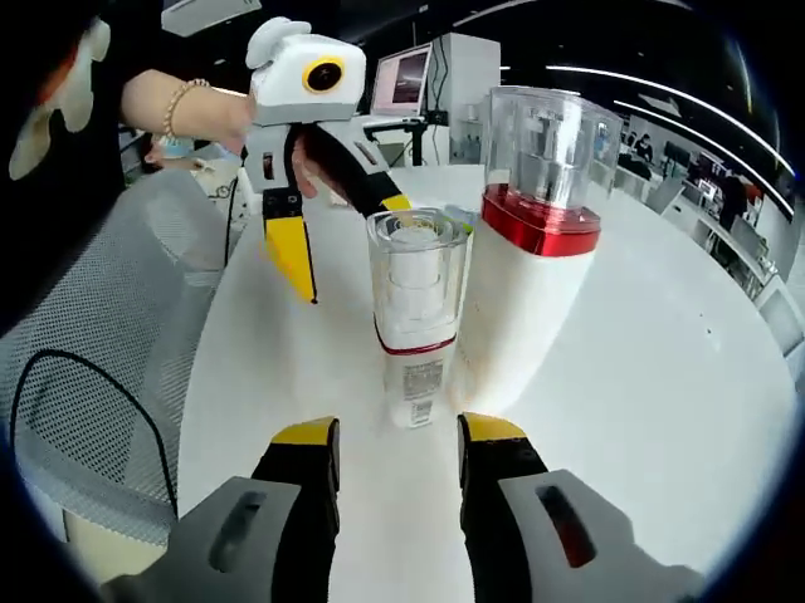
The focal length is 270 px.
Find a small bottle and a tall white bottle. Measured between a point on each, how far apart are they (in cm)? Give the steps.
Small bottle: at (418, 245), depth: about 6.9 cm
Tall white bottle: at (535, 238), depth: about 6.9 cm
Offset across the image: about 3.5 cm
Depth offset = 6.9 - 6.9 = 0.0 cm
Straight-line distance = sqrt(offset across the image^2 + depth offset^2) = sqrt(3.5^2 + 0.0^2) = 3.5 cm
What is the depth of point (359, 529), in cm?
10.0
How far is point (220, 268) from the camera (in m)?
0.319
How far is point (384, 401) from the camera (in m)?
0.163
